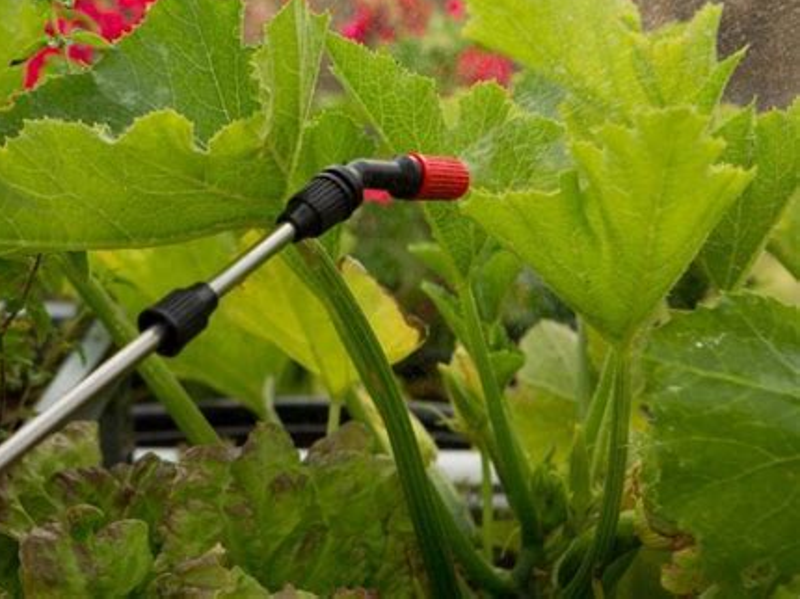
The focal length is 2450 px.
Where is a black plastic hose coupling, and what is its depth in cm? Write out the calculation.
Pixel: (371, 175)
Edges: (280, 214), (466, 166)
Size in pixels = √((466 - 280)² + (214 - 166)²) = 192 px
True size ≈ 10.0 cm
Depth = focal length × true size / size in pixels = 2450 × 10.0 / 192 = 127.6 cm
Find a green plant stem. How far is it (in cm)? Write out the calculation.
Pixel: (503, 430)
Edges: (462, 285), (534, 551)
Size in pixels = √((534 - 462)² + (551 - 285)²) = 276 px
True size ≈ 16.1 cm
Depth = focal length × true size / size in pixels = 2450 × 16.1 / 276 = 142.9 cm
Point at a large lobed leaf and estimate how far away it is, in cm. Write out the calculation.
Pixel: (618, 216)
Edges: (536, 268), (722, 149)
Size in pixels = √((722 - 536)² + (268 - 149)²) = 221 px
True size ≈ 11.2 cm
Depth = focal length × true size / size in pixels = 2450 × 11.2 / 221 = 124.2 cm
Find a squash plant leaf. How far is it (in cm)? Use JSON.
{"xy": [153, 73], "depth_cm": 133.5}
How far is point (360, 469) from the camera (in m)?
1.395
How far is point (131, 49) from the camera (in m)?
1.333
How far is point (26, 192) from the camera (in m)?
1.252
